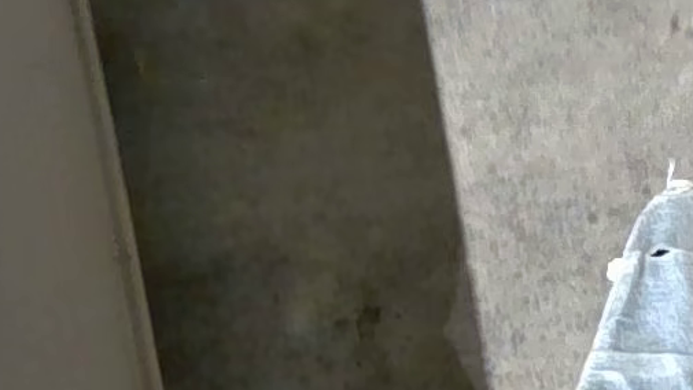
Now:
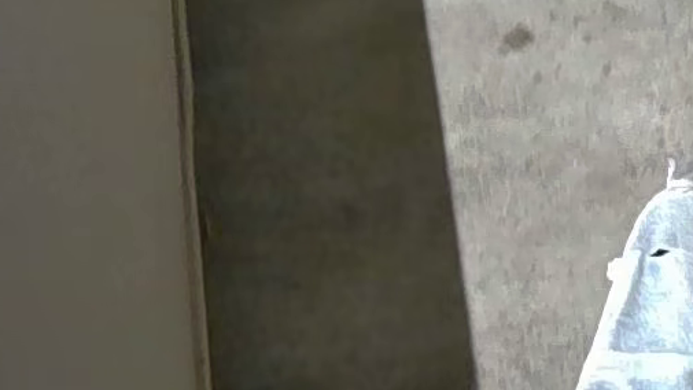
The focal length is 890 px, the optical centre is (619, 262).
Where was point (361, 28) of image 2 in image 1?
out of view
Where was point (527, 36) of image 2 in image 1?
out of view
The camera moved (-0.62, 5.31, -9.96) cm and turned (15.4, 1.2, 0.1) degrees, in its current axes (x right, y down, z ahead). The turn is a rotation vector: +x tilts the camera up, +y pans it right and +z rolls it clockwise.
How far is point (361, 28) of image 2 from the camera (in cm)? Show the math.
In image 1: out of view, so can't triangulate
Depth ≈ 71.3 cm
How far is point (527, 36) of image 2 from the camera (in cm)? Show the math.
In image 1: out of view, so can't triangulate
Depth ≈ 70.9 cm
